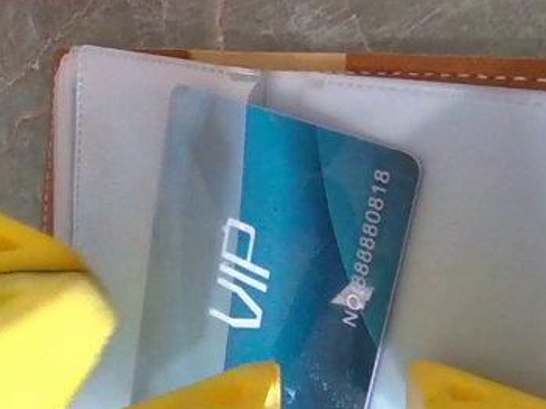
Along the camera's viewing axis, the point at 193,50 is 13.6 centimetres out.
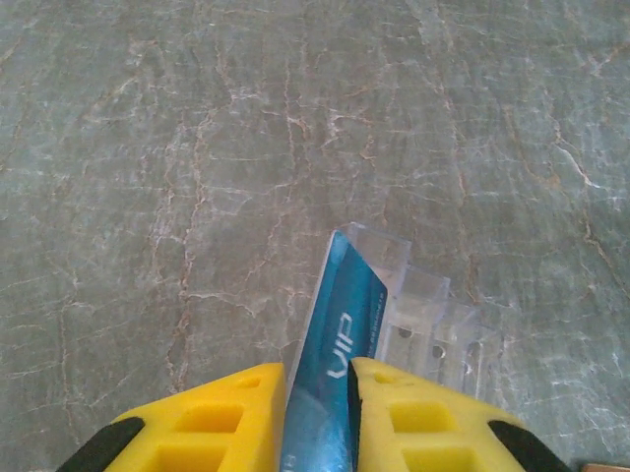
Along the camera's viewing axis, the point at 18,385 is 19.3 centimetres out.
